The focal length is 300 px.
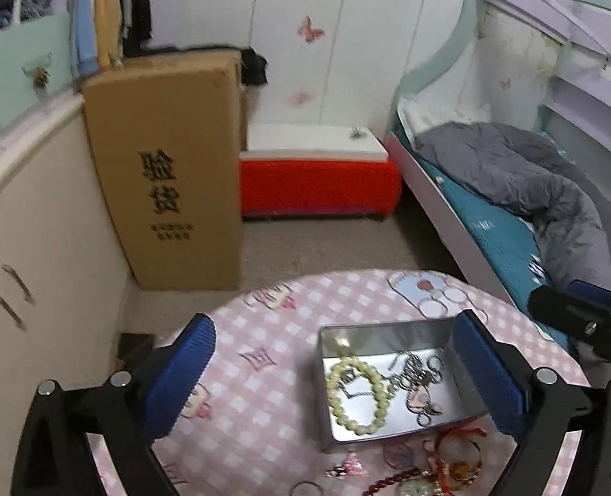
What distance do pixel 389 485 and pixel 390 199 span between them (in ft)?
4.488

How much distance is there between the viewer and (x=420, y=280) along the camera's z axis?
35.2 cm

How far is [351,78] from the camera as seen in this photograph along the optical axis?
131.0cm

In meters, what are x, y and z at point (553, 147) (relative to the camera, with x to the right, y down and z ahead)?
(1.331, -0.532, 1.167)

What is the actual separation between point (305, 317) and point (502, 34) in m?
1.833

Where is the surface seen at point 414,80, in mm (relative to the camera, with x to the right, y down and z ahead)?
(546, -858, 1313)

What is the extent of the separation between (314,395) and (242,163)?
1083 millimetres

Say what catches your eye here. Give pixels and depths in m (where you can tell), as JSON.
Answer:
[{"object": "chain necklace", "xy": [418, 389]}, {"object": "metal tin", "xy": [435, 327], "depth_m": 0.249}, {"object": "pale bead bracelet", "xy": [358, 395]}]

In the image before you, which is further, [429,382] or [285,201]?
[285,201]

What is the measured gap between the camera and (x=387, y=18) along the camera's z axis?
108.6cm

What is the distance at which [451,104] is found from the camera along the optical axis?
4.678 ft

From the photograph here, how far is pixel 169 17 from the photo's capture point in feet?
2.961

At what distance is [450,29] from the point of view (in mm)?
1117

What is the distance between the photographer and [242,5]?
0.986m

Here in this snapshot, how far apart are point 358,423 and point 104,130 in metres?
0.868

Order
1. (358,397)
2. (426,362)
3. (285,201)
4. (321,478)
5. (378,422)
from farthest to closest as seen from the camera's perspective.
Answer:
(285,201) → (426,362) → (358,397) → (378,422) → (321,478)

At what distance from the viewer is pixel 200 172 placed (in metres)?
0.816

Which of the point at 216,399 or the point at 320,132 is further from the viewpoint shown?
the point at 320,132
